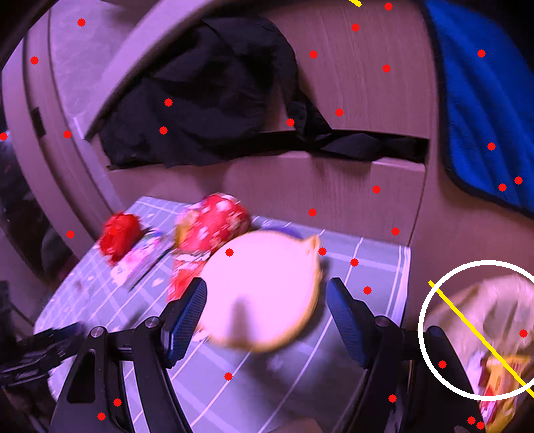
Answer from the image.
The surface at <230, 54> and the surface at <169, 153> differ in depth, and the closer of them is the surface at <230, 54>.
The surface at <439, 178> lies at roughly 130 mm from the camera.
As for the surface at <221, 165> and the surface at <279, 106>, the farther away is the surface at <221, 165>.
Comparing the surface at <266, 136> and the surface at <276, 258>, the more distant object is the surface at <266, 136>.
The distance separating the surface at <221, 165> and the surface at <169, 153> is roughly 75 mm.
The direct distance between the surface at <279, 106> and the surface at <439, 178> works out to 163 mm.
